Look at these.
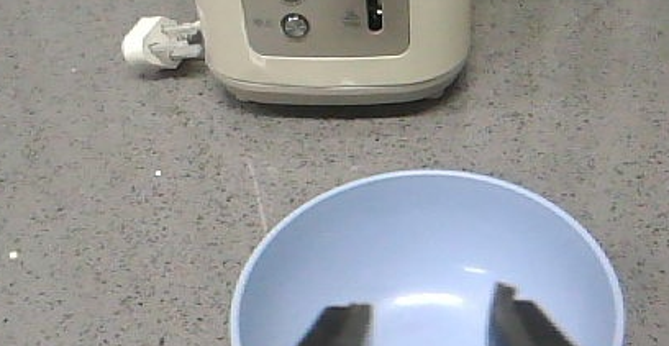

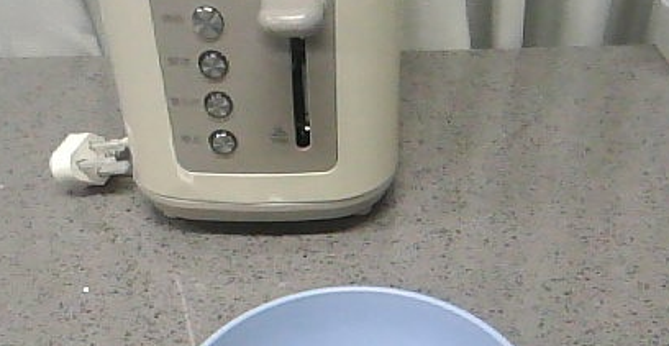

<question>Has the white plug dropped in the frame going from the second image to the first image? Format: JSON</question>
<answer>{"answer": "no"}</answer>
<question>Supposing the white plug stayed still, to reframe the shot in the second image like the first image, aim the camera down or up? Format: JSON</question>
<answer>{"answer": "down"}</answer>
